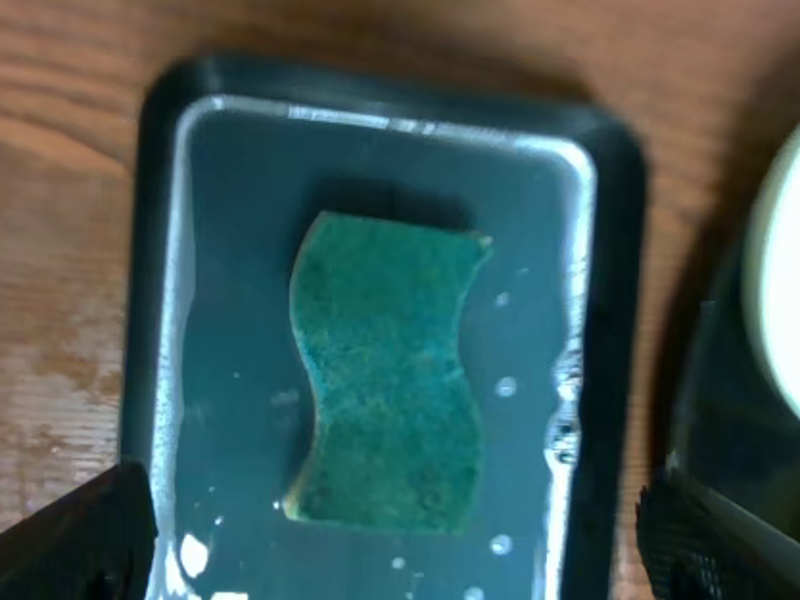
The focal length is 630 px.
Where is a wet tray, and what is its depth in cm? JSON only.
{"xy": [281, 142], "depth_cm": 24.4}
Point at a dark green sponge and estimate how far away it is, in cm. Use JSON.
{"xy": [382, 276], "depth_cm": 22.9}
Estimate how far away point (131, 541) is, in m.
0.090
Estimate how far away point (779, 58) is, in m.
0.301
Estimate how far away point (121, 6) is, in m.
0.237
